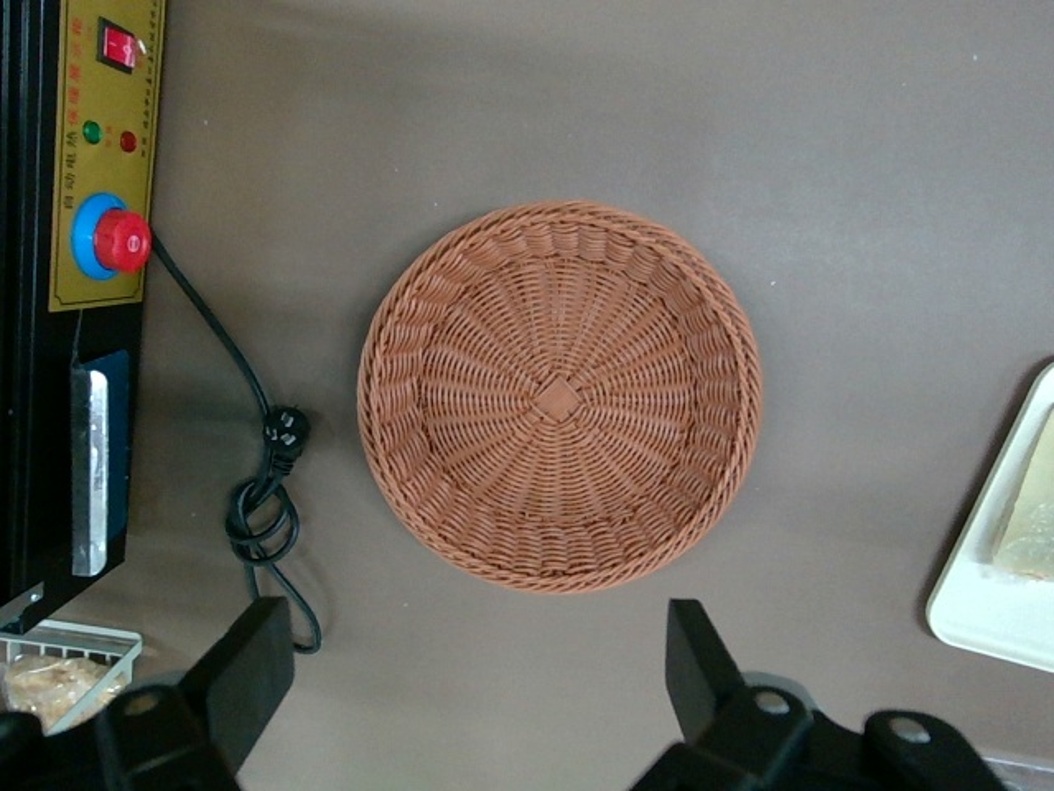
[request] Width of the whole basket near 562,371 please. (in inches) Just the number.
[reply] 11.5
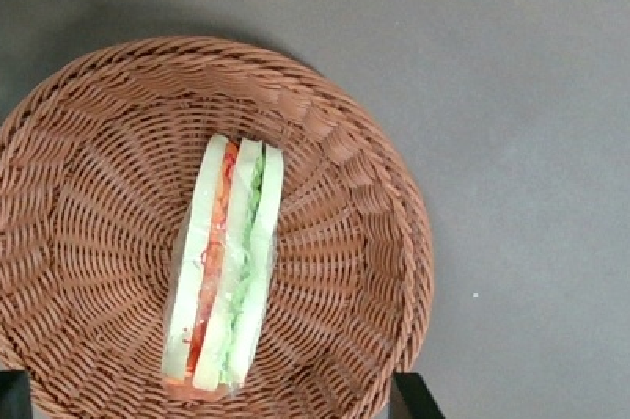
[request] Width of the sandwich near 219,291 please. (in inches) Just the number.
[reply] 2.0
